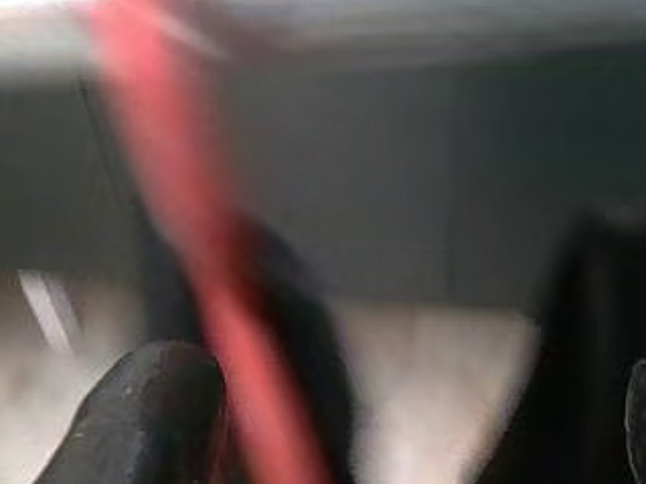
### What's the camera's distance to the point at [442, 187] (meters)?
0.842

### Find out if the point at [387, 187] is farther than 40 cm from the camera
yes

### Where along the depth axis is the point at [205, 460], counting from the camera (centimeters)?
7.9

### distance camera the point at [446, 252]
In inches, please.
35.0

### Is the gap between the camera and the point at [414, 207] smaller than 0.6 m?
no

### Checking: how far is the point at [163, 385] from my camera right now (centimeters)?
8.2

